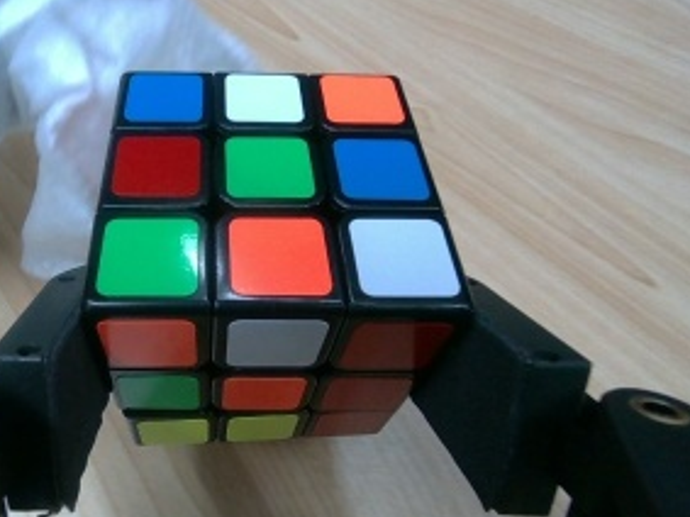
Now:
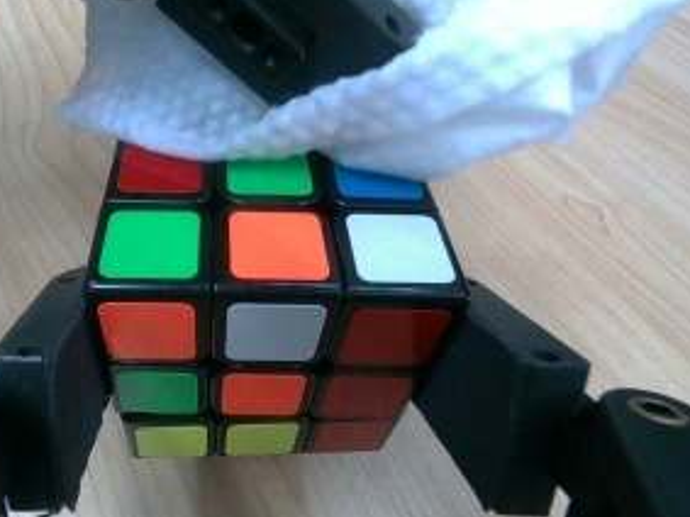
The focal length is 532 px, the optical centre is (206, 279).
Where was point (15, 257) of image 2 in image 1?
out of view
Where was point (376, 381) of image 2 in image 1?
on the gripper
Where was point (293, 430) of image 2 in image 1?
on the gripper
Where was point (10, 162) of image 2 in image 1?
out of view
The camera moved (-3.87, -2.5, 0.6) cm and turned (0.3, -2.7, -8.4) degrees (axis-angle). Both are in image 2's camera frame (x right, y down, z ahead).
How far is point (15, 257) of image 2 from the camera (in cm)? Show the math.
Match in image 1: out of view, so can't triangulate
Estimated depth: about 18.7 cm
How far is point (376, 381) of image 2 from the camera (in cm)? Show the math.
Match in image 1: it moves with the camera, so can't triangulate
Estimated depth: about 8.3 cm
